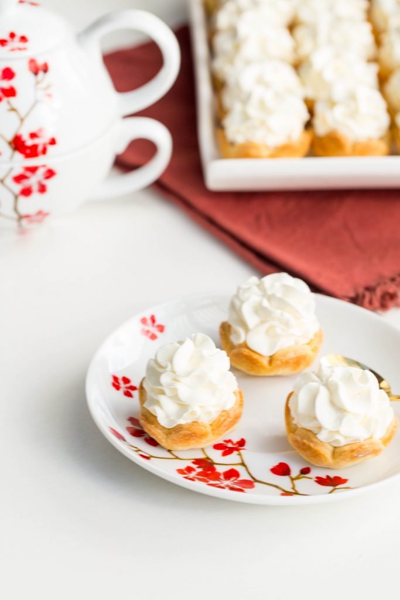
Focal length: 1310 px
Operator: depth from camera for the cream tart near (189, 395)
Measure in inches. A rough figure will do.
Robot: 22
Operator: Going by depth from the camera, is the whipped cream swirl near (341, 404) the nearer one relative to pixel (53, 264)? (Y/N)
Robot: Y
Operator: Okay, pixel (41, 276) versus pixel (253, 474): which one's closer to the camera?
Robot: pixel (253, 474)
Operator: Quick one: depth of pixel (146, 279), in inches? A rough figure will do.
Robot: 28
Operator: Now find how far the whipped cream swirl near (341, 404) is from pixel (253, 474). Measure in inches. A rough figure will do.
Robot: 2
